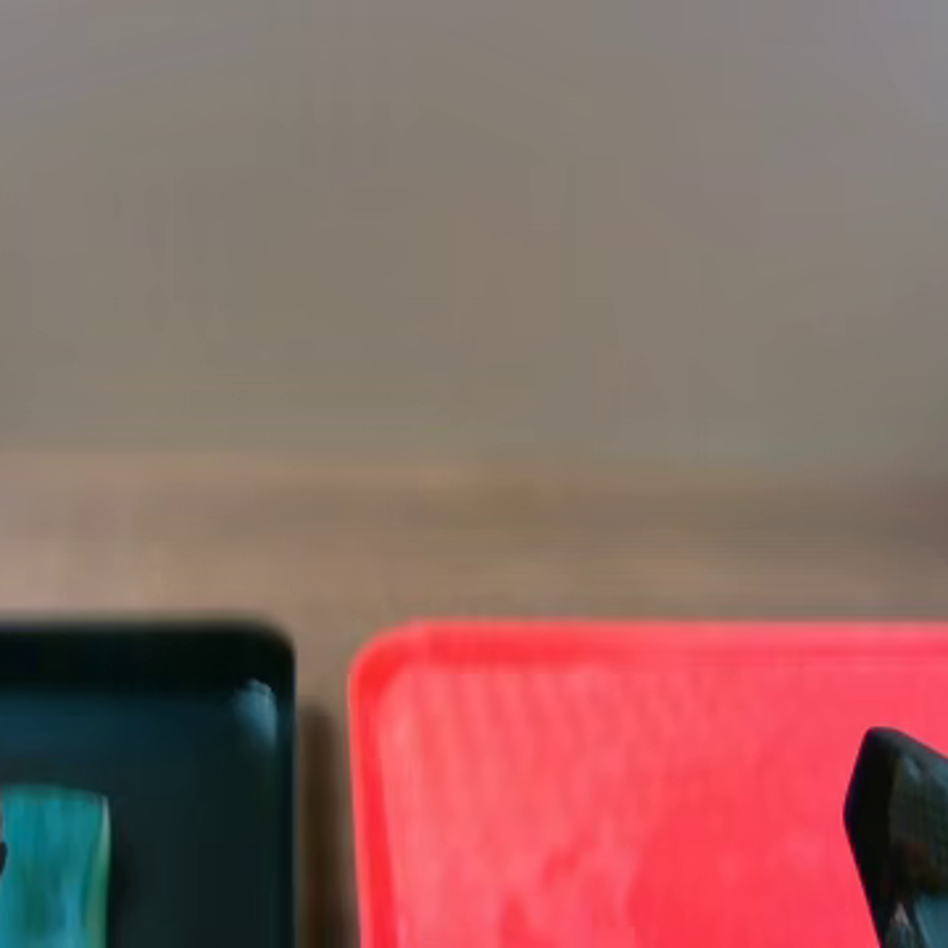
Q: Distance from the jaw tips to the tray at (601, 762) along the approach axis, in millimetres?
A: Roughly 208 mm.
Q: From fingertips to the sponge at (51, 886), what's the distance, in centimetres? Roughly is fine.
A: Roughly 22 cm.
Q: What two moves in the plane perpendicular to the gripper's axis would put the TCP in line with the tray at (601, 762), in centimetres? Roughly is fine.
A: Right by 8 cm; down by 20 cm.
